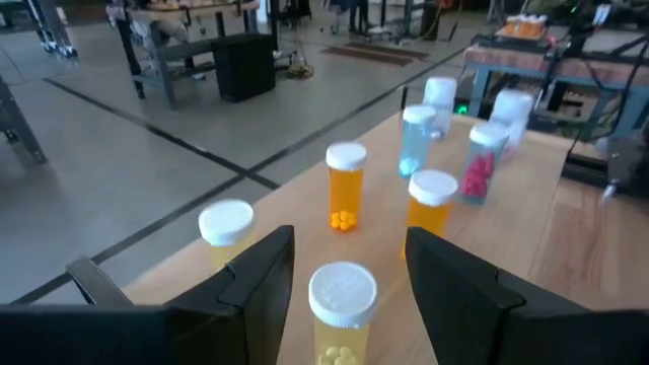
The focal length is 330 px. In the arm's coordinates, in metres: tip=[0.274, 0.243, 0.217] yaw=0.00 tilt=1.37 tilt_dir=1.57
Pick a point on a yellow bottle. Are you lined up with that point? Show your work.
Yellow bottle: at (344, 308)
Spot straight below the gripper: (354, 296)
Offset right in the image ≈ -0.004 m
Offset up in the image ≈ -0.005 m
Image right, in the arm's axes = (cos(yaw), sin(yaw)) = (cos(0.00), sin(0.00)) = (1.000, 0.000)
Image up, in the arm's axes = (-sin(yaw), cos(yaw)) = (0.000, 1.000)
Move = offset right × image right + offset up × image up = -0.004 × (1.000, 0.000) + (-0.005) × (0.000, 1.000) = (-0.004, -0.005) m
Target = tip + move = (0.274, 0.243) + (-0.004, -0.005) = (0.270, 0.238) m
Distance to move = √((-0.004)² + (-0.005)²) = 0.006 m
Lined up (within 0.02 m)? 0.006 < 0.02, so yes
